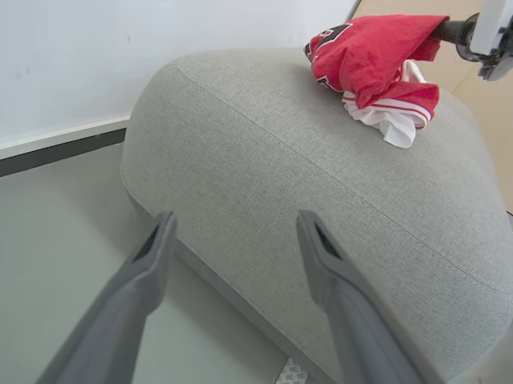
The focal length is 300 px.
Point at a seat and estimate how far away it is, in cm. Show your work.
Pixel: (302, 165)
Endpoints: (183, 56), (499, 340)
Size in the image = √((499 − 183)² + (340 − 56)²) = 425 px
Actual size ≈ 50.8 cm
Distance = focal length × actual size / size in the image = 300 × 50.8 / 425 = 35.9 cm
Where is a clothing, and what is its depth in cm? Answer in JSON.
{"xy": [369, 55], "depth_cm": 33.8}
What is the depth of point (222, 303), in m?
0.535
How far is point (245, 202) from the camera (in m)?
0.367
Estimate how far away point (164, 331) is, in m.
0.461
